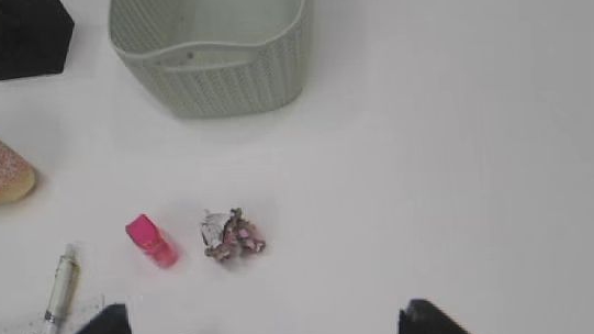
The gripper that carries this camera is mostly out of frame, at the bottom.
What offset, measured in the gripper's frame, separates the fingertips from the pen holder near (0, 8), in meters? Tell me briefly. 0.212m left, 0.035m up and 0.389m forward.
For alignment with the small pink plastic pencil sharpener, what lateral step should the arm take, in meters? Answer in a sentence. That's 0.081m left.
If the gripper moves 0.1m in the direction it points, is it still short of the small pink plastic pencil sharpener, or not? Yes.
